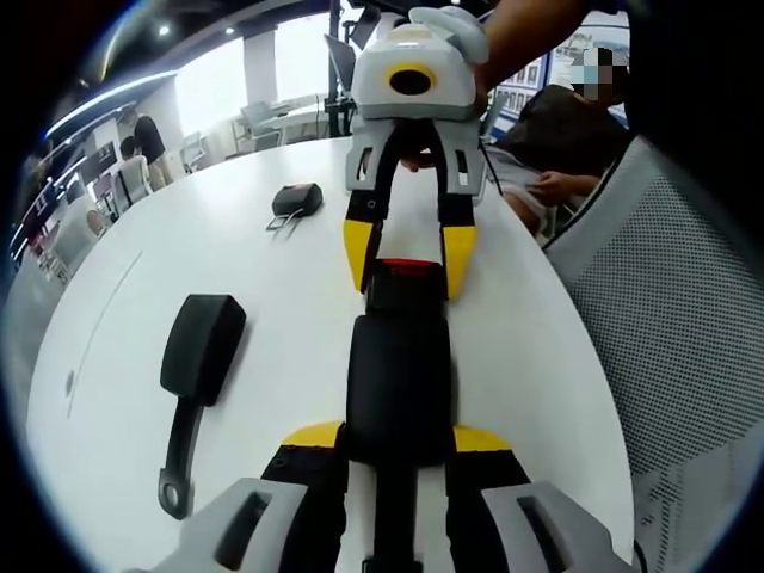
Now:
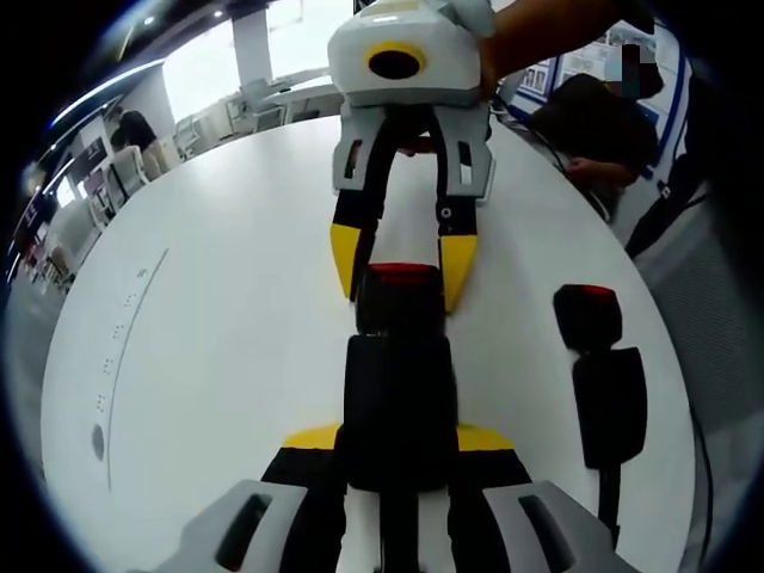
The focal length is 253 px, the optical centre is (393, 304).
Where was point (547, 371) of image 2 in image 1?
[339, 341]
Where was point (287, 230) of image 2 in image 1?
[211, 236]
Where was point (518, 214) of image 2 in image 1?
[393, 211]
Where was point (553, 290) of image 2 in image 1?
hidden
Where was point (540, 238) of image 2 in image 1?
[404, 229]
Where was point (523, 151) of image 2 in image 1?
hidden
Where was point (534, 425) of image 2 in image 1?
[305, 387]
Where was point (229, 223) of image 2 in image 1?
[183, 231]
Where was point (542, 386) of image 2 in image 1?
[328, 353]
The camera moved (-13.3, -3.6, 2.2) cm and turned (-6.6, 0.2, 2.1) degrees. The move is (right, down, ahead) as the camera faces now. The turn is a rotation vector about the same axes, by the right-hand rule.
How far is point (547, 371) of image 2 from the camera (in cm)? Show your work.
Same point in image 1: (339, 341)
Lens distortion: too large to triangulate
Depth ≈ 13.6 cm
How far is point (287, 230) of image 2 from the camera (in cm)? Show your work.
Same point in image 1: (211, 236)
Lens distortion: too large to triangulate
Depth ≈ 21.4 cm
